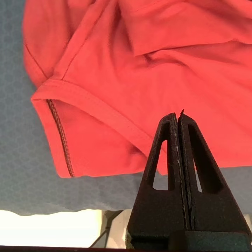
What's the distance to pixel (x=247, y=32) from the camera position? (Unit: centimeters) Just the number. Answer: 18.5
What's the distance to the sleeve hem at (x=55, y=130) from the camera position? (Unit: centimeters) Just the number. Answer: 19.1
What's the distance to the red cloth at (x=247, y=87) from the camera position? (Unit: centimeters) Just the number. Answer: 19.3
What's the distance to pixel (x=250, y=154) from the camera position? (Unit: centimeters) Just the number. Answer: 20.8
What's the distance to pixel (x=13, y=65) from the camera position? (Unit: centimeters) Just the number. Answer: 19.2
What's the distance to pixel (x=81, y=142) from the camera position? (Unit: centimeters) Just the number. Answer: 19.6
